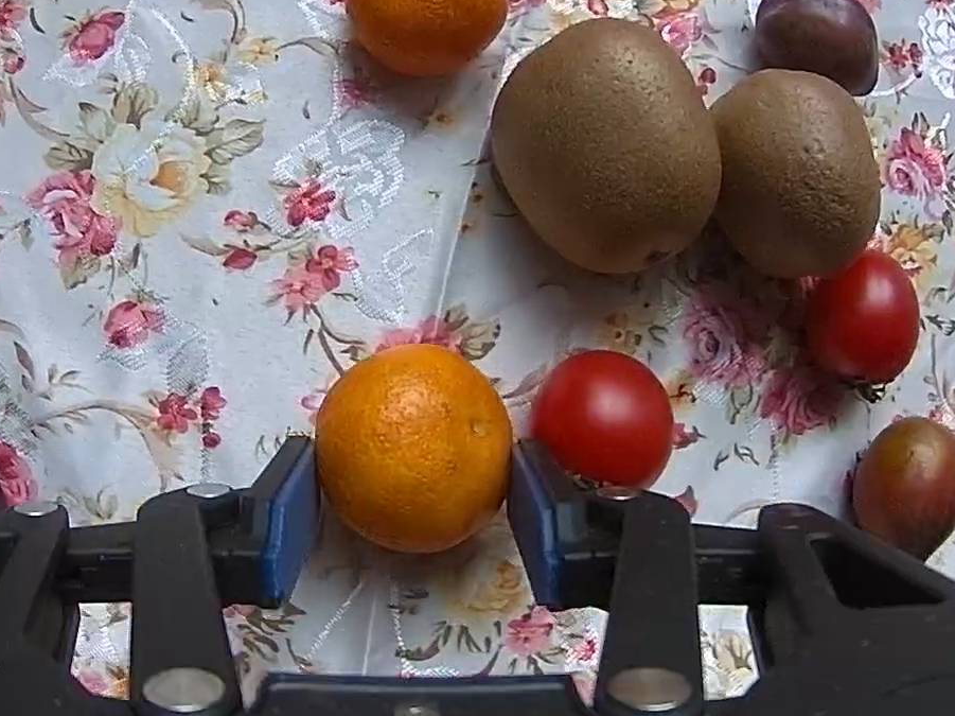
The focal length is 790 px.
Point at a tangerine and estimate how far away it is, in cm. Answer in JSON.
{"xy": [413, 446], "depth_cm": 13.5}
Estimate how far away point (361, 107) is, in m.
0.197
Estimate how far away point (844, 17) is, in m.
0.192
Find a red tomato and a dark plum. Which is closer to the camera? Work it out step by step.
Red tomato: at (601, 419), depth: about 16.0 cm
Dark plum: at (816, 37), depth: about 19.4 cm
Depths: 16.0 < 19.4
Answer: red tomato
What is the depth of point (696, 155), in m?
0.161
